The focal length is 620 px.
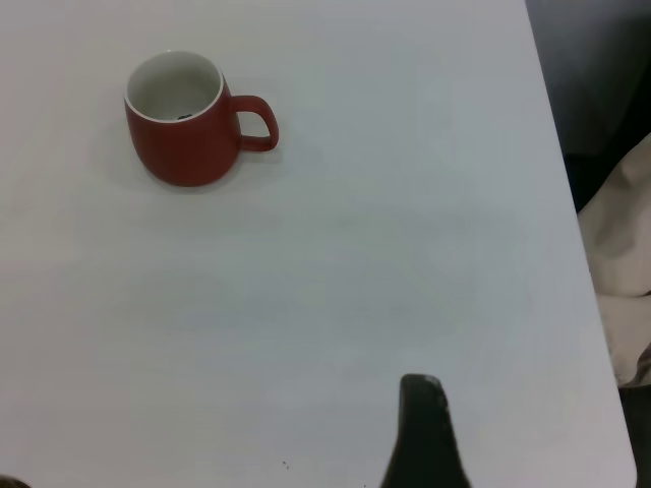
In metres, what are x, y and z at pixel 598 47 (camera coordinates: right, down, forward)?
(0.466, -0.338, 1.044)

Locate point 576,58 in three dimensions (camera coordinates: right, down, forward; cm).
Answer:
(43.8, -32.7, 106.8)

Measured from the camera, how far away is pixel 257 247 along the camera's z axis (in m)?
0.533

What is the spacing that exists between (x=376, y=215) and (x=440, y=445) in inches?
18.08

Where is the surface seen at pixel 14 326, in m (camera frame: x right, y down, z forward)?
(-0.241, 0.061, 0.493)

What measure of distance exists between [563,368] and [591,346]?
0.032 meters

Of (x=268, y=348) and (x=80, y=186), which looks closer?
(x=268, y=348)

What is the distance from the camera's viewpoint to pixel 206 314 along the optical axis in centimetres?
50.2

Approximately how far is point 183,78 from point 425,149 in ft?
0.760

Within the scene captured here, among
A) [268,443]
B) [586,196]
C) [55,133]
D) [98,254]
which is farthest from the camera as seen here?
[586,196]

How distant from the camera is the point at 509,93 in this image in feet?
2.048

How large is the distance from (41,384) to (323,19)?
45.3 cm

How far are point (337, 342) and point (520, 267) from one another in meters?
0.172

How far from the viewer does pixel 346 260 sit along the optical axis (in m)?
0.529

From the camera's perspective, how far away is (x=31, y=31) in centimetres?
64.6

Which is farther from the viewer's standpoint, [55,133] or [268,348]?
[55,133]

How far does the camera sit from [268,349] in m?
0.489

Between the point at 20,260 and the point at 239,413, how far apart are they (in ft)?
0.746

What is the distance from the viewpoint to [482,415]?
46.9 centimetres

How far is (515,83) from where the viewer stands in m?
0.630

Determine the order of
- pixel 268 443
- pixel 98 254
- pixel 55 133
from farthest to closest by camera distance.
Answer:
pixel 55 133 > pixel 98 254 > pixel 268 443

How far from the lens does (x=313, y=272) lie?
1.714 feet

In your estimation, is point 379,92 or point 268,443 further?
point 379,92
